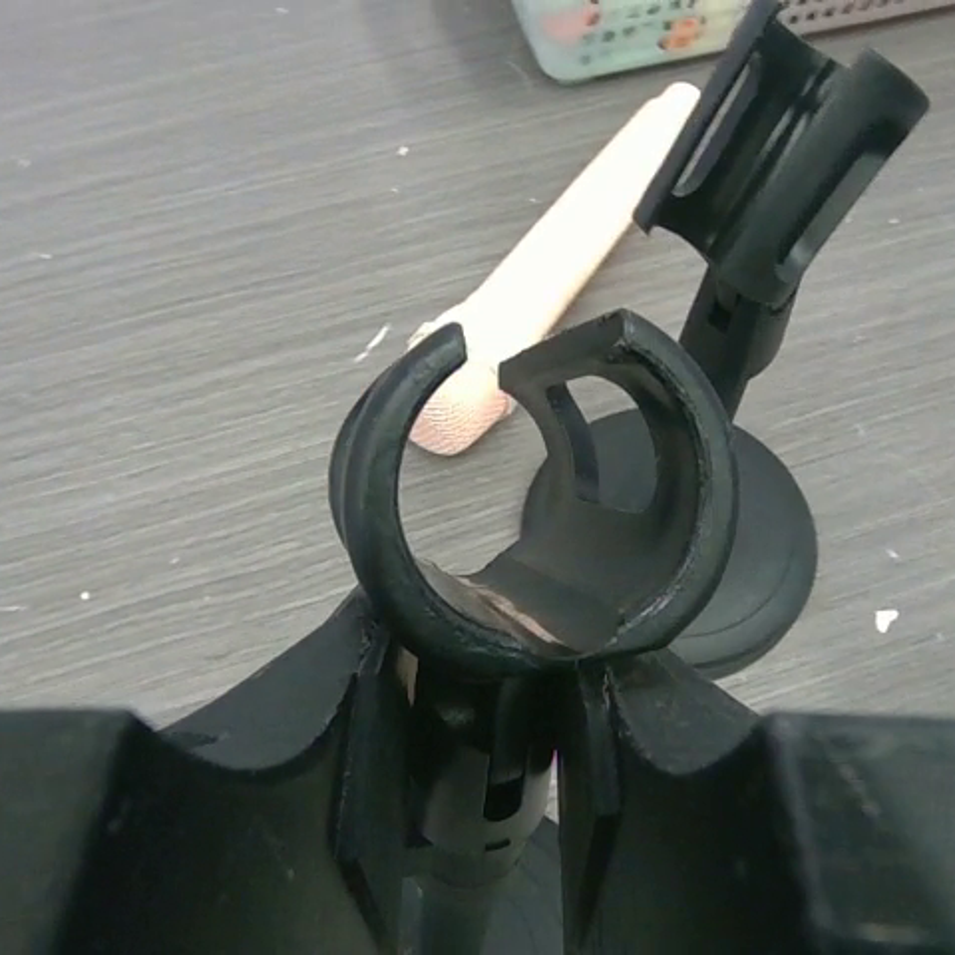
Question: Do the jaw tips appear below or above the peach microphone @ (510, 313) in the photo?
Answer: Below.

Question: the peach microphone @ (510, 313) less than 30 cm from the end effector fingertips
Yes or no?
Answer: Yes.

